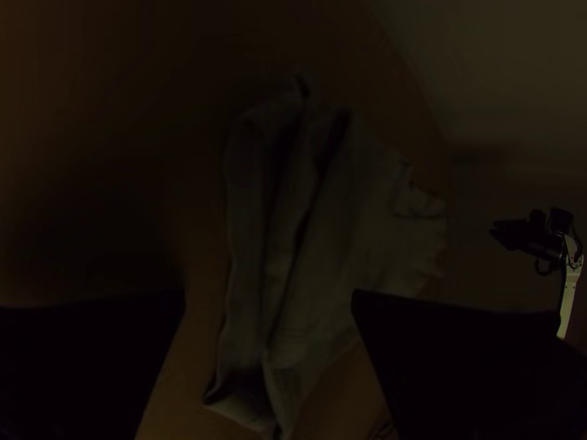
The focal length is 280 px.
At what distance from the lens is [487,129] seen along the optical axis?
0.679m

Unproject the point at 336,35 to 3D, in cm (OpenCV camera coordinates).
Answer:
(4.4, -17.4, 22.2)

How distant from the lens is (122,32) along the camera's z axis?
8.4cm

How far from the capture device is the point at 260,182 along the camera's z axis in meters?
0.142

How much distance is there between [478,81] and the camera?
1.490ft

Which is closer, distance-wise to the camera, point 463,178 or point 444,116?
point 444,116

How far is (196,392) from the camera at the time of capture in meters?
0.124

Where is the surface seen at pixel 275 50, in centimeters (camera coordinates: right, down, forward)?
(-0.9, -11.1, 16.0)

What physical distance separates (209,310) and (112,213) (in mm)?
68

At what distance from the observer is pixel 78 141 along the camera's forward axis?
79 millimetres

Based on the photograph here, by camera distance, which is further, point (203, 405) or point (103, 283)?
point (203, 405)

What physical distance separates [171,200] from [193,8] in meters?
0.102

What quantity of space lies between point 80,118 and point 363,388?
42.9 centimetres

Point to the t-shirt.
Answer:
(319, 236)

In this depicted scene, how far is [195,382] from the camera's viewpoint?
0.124 m

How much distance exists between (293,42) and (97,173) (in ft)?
0.520

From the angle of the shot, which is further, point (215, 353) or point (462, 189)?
point (462, 189)

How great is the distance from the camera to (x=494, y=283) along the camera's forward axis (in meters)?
0.766
